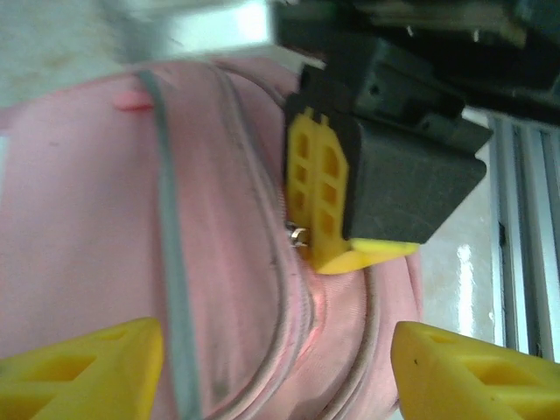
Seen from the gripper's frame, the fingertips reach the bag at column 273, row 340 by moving 0.0 inches left, 0.6 inches down and 0.6 inches forward.
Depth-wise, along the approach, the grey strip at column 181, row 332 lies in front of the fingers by 1.0 inches.
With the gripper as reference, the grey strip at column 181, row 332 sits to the left.
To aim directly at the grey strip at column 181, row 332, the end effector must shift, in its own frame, down.
